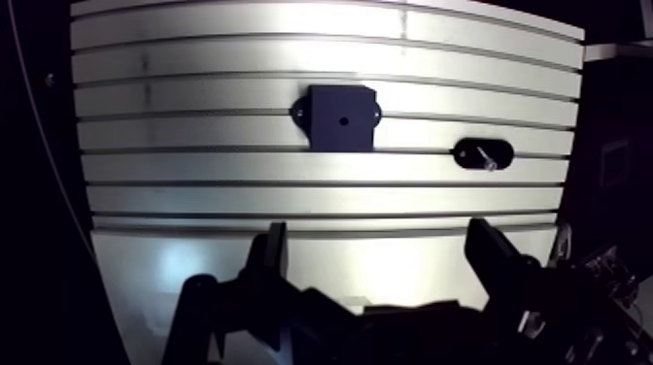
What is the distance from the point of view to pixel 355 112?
1.377ft

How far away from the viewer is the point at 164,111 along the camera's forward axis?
47.4cm

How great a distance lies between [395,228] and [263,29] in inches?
13.50

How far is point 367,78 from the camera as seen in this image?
0.479 m

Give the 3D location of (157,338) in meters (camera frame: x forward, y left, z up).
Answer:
(0.588, 0.277, -0.273)

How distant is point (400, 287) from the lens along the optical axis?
22.90 inches

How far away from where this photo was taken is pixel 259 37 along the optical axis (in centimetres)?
45.2

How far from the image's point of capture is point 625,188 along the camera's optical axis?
1694mm

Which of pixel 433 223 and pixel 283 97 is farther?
pixel 433 223

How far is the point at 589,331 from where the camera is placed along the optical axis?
0.089 m

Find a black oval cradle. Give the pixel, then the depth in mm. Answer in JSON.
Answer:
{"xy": [482, 153], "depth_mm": 496}

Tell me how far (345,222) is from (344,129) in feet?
0.560

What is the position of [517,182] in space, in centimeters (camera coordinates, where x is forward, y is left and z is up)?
(54.1, -33.3, 0.7)

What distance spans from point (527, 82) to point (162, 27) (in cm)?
53.0

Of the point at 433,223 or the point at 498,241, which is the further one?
the point at 433,223

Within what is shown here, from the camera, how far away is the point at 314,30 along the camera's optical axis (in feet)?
1.473

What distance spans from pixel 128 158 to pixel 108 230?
126 mm

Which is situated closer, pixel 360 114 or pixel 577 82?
pixel 360 114
